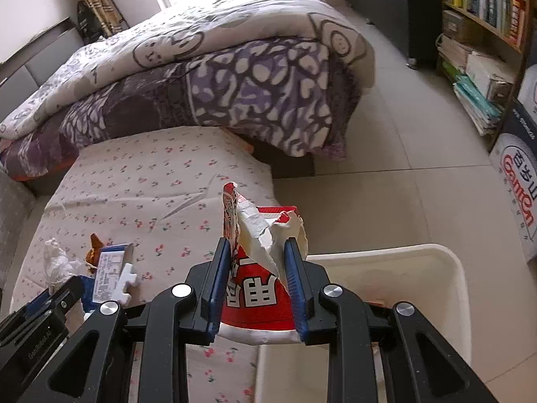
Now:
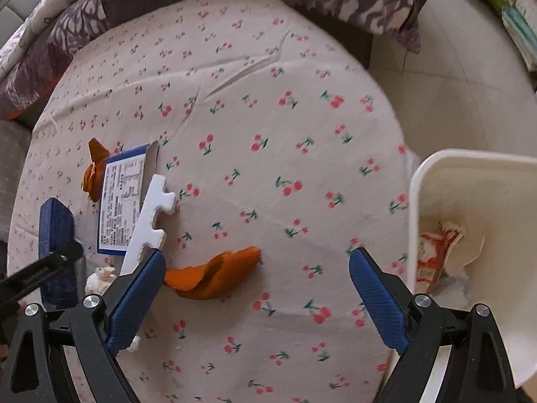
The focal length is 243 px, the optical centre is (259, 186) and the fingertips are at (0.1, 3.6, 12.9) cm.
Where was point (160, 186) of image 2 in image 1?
[129, 270]
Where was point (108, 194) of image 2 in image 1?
[101, 270]
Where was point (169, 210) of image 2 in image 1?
[132, 284]
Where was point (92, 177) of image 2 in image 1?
[91, 258]
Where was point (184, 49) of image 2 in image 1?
[154, 179]
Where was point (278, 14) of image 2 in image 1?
[215, 155]
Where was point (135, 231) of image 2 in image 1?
[113, 293]
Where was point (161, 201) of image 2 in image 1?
[128, 278]
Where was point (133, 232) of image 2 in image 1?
[113, 294]
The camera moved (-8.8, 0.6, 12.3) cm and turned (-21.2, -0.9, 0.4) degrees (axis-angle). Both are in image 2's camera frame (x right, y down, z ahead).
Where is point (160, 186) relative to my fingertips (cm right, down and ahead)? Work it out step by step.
In image 1: (129, 270)
Lens distortion: too large to triangulate
Depth ≈ 17.5 cm
Right of the camera ≈ -7.5 cm
Down from the camera ≈ 0.0 cm
From the fingertips = (right, down, depth) − fingertips = (-7.5, 0.0, 17.5) − (0.1, 3.6, 12.9) = (-7.6, -3.6, 4.6) cm
Between the fingers? no
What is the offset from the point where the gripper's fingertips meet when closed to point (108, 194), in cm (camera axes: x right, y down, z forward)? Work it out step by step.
In image 1: (101, 270)
Lens distortion: too large to triangulate
Depth ≈ 18.7 cm
Right of the camera ≈ -13.5 cm
Down from the camera ≈ 0.7 cm
From the fingertips = (right, down, depth) − fingertips = (-13.5, 0.7, 18.7) − (0.1, 3.6, 12.9) = (-13.6, -2.9, 5.8) cm
Between the fingers? no
